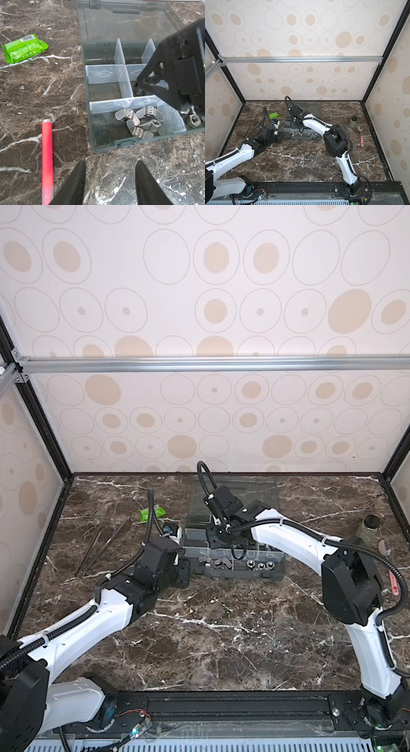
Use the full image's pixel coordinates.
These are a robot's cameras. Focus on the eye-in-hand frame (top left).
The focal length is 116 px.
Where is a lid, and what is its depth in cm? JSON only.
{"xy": [124, 23], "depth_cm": 34.4}
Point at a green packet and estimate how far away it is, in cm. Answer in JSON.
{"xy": [23, 48], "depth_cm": 24.1}
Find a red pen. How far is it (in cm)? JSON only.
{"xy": [47, 159], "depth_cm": 18.2}
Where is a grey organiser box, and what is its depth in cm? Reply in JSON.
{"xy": [124, 143], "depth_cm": 17.3}
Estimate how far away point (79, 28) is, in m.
0.31
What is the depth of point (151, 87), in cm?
15.2
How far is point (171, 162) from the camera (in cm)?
21.8
